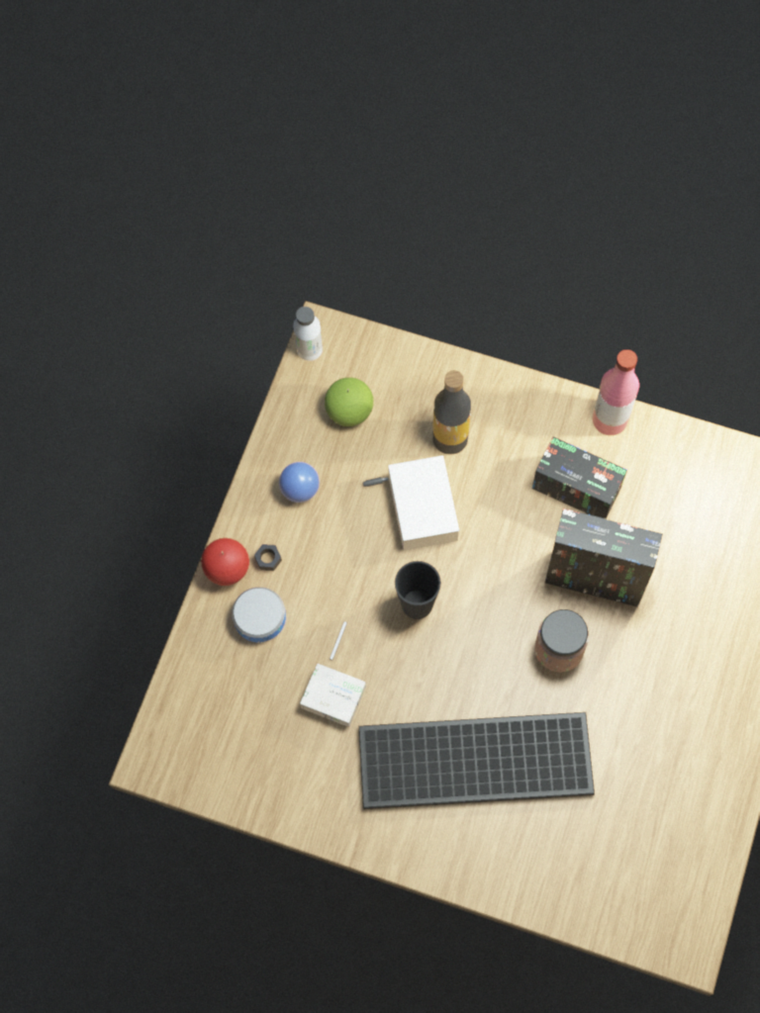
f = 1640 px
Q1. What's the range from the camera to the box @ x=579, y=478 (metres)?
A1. 2.64 m.

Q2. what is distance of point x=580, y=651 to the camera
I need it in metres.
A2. 2.54 m.

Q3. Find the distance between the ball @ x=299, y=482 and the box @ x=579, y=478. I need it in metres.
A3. 0.45 m.

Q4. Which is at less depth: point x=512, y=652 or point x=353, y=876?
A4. Point x=512, y=652.

